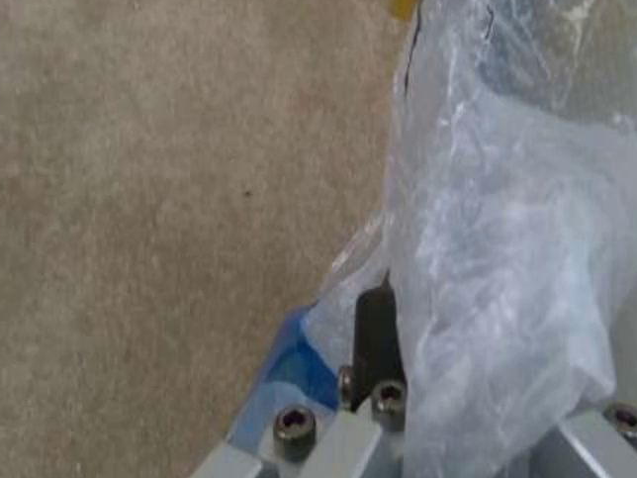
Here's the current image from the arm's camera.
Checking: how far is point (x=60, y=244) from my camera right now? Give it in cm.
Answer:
Roughly 39.7 cm from the viewpoint.
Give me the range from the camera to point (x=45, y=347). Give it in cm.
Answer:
36.1 cm.
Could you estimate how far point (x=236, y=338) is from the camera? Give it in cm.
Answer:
It's roughly 38.1 cm from the lens.
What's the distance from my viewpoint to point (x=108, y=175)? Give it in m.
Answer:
Point (x=108, y=175) sits about 0.430 m away.
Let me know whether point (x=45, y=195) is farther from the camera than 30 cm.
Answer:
Yes.
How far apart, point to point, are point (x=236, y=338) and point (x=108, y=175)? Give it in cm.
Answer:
They're about 15.5 cm apart.
